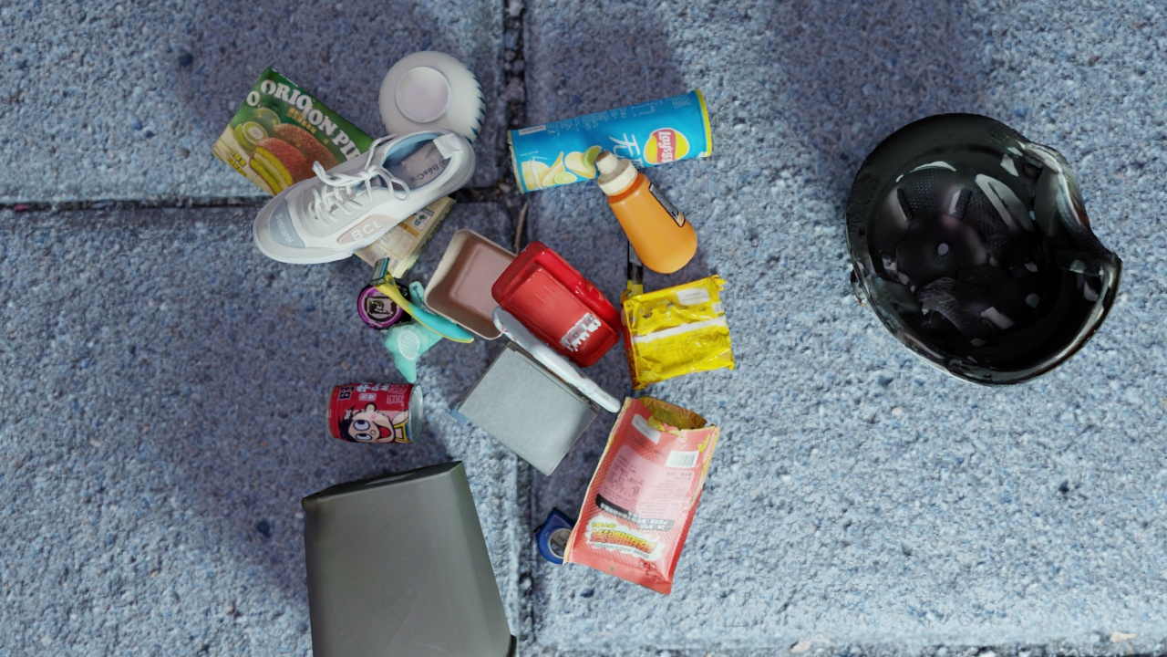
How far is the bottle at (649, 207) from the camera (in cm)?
88.5
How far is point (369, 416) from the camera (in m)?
0.892
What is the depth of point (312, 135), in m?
0.880
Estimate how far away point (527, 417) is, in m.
0.917
